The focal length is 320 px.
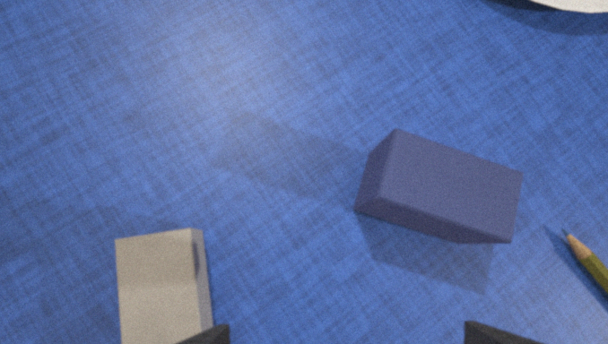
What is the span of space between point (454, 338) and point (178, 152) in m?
0.210

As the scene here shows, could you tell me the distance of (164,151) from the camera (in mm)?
206

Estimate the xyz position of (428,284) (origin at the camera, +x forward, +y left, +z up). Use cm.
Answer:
(20.1, -8.0, -7.3)

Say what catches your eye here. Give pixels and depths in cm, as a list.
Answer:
- block [439,190]: 16.2 cm

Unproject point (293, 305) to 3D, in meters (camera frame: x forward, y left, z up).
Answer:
(0.191, 0.006, -0.082)

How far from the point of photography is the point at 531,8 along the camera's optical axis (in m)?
0.258

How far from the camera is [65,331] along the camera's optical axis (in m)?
0.178

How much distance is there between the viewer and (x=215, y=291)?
0.621 feet

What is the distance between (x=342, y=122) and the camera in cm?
22.1

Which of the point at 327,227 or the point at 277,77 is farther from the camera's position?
the point at 277,77

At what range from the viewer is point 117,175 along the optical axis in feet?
0.655

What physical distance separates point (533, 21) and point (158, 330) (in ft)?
1.106

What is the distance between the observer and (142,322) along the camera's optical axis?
0.156 meters

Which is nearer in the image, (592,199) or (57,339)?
(57,339)

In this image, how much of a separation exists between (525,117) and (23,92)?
340mm

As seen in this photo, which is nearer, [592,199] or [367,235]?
[367,235]

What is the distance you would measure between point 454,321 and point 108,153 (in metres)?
0.241

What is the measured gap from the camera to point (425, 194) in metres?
0.161
